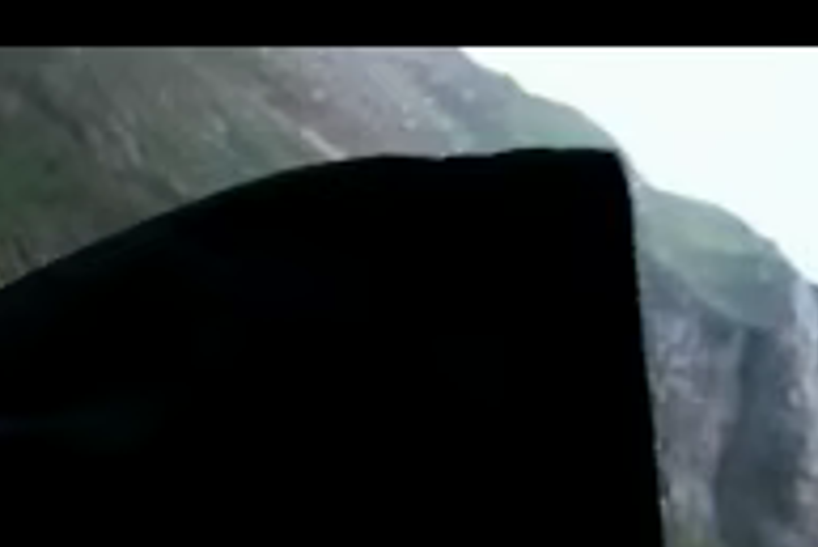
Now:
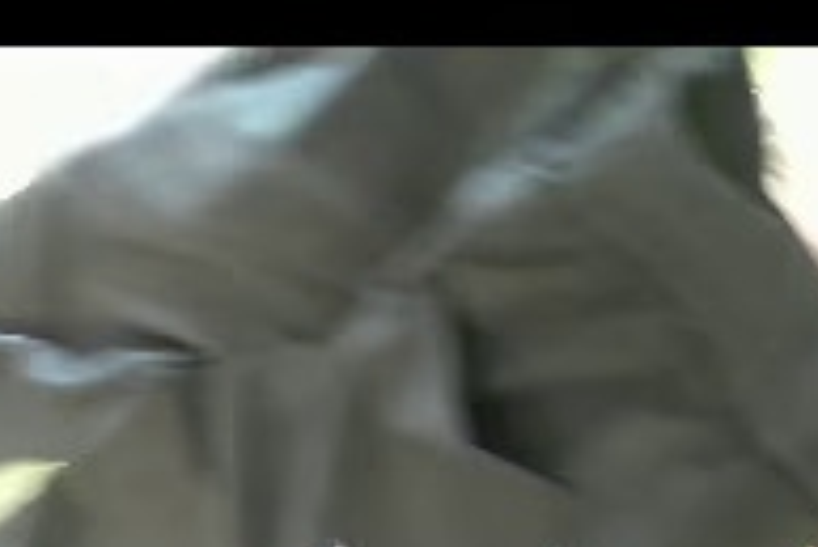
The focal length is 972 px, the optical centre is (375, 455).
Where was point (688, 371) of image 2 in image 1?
out of view
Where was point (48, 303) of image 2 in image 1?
out of view
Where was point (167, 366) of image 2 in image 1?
out of view
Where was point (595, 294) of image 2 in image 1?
out of view
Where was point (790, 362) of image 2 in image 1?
out of view
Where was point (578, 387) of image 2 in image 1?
out of view
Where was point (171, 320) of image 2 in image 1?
out of view
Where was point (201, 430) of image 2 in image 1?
out of view
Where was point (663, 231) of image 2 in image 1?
out of view
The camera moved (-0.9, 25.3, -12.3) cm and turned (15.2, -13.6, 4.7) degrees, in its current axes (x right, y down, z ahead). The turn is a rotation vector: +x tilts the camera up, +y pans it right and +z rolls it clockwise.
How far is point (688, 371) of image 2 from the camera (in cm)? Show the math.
In image 1: out of view, so can't triangulate
Estimated depth ≈ 35.2 cm
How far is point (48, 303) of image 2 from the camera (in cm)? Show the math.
In image 1: out of view, so can't triangulate
Estimated depth ≈ 53.5 cm
